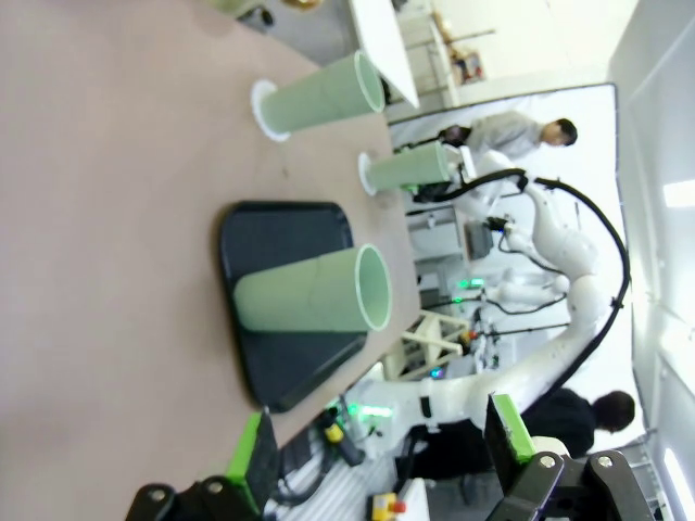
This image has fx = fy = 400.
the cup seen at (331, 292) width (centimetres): 7.1
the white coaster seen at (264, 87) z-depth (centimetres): 54.1
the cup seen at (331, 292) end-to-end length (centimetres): 17.2
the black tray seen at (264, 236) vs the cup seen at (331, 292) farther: black tray
